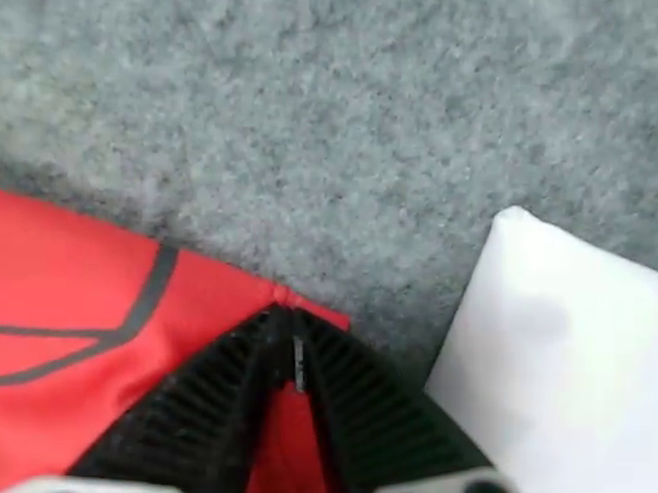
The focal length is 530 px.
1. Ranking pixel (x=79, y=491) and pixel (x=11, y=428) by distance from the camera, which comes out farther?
Pixel (x=11, y=428)
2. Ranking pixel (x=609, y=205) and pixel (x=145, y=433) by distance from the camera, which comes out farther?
Pixel (x=609, y=205)
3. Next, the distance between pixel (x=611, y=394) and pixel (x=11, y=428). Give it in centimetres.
12.5 cm
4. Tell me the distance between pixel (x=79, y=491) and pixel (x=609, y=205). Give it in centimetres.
11.2 cm
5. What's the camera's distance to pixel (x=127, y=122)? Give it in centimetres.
10.7 cm
